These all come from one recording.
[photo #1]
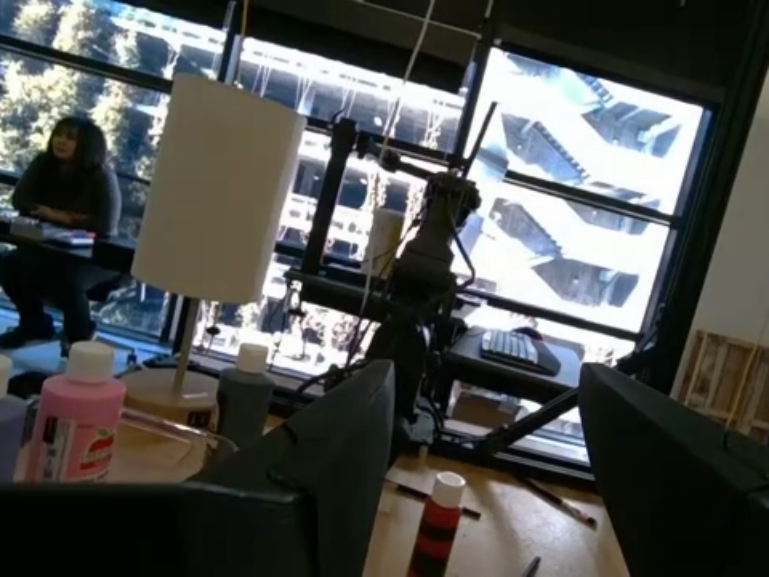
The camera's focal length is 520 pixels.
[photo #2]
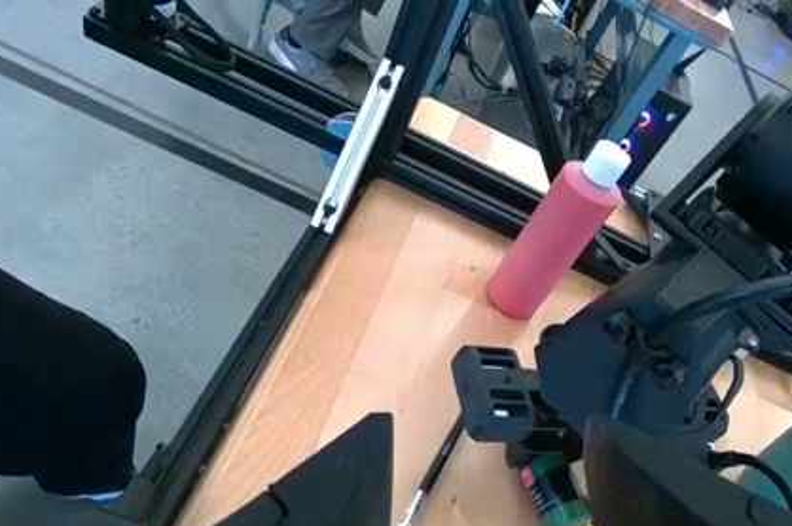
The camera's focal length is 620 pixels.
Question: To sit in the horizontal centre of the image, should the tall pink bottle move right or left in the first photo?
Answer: Right

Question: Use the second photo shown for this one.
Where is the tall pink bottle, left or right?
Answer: Right

